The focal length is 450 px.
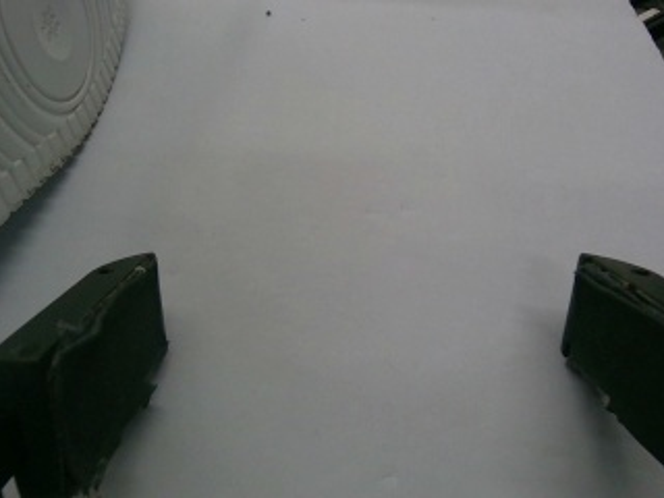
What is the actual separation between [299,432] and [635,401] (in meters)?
0.060

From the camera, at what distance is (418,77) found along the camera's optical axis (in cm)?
15.1

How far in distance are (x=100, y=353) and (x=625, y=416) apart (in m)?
0.085

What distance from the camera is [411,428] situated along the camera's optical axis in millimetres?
93

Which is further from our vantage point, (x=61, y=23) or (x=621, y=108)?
(x=621, y=108)

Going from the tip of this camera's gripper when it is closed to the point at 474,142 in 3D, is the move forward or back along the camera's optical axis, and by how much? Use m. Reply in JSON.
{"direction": "forward", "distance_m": 0.024}

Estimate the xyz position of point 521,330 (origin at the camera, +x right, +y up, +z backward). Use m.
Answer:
(0.044, -0.019, -0.105)

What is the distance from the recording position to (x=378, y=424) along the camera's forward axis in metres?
0.094

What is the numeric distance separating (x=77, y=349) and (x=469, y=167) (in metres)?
0.109

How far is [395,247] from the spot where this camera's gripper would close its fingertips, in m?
0.013

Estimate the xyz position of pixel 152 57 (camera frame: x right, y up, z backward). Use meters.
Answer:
(-0.062, 0.067, -0.155)

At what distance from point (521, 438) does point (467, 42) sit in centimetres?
13.3

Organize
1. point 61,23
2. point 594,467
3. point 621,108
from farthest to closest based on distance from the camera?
point 621,108, point 61,23, point 594,467

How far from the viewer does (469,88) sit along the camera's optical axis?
0.489 ft

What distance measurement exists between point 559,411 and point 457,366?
0.022 meters

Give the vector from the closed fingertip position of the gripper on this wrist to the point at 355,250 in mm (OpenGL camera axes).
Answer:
(0, 8, -3)

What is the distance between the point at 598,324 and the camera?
0.080m

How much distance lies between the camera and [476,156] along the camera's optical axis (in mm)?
133

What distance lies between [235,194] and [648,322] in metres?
0.096

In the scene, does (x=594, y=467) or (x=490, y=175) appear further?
(x=490, y=175)

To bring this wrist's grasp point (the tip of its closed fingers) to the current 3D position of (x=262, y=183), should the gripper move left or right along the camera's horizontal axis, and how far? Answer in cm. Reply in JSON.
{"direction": "left", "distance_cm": 2.6}

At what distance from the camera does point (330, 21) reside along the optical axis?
0.167 metres

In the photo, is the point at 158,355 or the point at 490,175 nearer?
the point at 158,355

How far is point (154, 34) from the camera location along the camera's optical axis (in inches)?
6.37

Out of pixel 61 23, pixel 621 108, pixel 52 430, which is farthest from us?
pixel 621 108

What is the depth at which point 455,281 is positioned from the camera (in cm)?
11.1

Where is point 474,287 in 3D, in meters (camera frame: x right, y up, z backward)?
(0.035, -0.009, -0.111)
